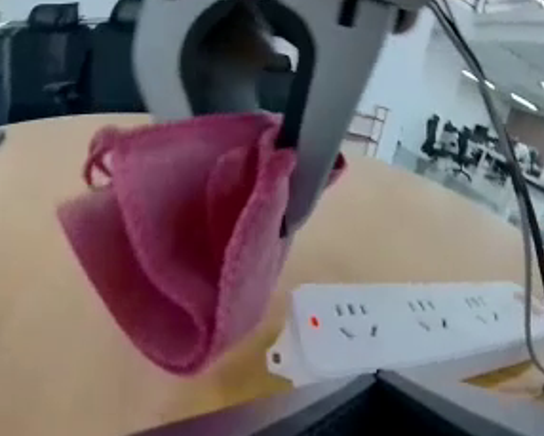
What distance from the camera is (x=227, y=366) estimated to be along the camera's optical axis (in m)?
0.198

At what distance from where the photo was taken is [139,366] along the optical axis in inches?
7.61

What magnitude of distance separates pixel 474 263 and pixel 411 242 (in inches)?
4.02

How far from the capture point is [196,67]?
0.140m

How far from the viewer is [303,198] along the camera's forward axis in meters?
0.137

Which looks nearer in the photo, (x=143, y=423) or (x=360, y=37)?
(x=360, y=37)

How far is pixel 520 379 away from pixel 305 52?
0.293 meters

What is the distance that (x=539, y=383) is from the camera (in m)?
0.156

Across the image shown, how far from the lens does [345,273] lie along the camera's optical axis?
0.309 m

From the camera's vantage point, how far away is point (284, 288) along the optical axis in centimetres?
28.2

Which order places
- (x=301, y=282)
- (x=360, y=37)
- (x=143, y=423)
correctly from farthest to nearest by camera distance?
(x=301, y=282), (x=143, y=423), (x=360, y=37)

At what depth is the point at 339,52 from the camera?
0.385 ft

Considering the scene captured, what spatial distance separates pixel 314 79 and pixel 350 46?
0.022 m

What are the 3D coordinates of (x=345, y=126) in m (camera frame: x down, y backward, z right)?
(-0.042, -0.126, 0.031)

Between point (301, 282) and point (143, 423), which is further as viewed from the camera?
point (301, 282)

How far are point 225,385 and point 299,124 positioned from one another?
0.168m

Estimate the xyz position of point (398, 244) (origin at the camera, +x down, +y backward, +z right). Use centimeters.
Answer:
(3.8, -37.8, 17.5)

